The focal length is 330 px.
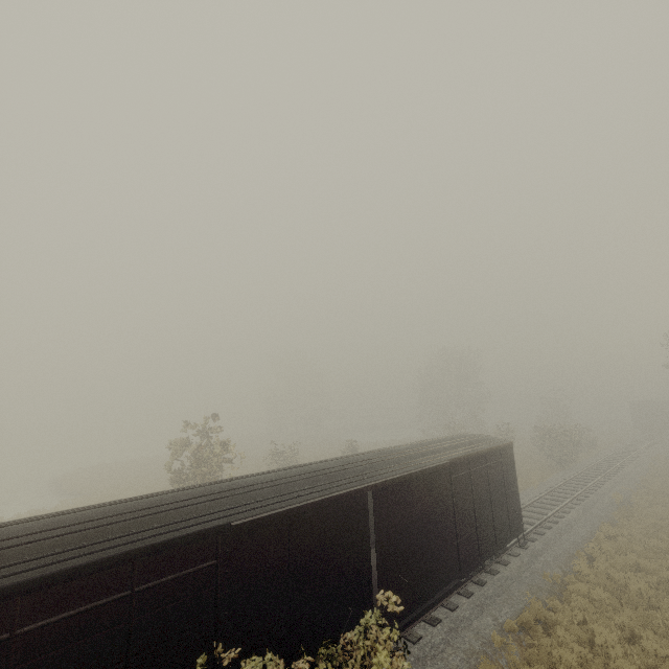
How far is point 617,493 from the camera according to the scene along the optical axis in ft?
71.6

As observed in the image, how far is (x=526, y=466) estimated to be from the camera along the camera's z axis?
107 ft

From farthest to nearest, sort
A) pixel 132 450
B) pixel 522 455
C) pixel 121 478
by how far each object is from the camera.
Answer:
1. pixel 132 450
2. pixel 522 455
3. pixel 121 478

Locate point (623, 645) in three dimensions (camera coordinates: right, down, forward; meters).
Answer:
(8.57, 9.22, 9.92)

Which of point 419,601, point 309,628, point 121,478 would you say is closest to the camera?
point 309,628

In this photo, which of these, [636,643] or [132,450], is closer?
[636,643]

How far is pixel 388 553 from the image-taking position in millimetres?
8719

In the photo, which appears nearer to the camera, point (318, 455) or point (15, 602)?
point (15, 602)

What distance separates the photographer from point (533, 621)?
10461mm

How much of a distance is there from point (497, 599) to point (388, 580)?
6084 millimetres

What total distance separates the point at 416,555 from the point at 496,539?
4.95m

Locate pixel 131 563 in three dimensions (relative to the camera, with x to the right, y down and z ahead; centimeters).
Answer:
(-314, 354, 516)

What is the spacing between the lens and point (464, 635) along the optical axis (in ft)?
32.9

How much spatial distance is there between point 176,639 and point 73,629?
60.6 inches

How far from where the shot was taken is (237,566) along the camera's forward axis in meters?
6.20

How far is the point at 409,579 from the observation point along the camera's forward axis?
9.07m

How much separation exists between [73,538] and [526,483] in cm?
2925

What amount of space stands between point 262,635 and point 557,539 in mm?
16084

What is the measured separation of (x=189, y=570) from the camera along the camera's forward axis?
5645 millimetres

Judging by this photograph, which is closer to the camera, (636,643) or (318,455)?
(636,643)
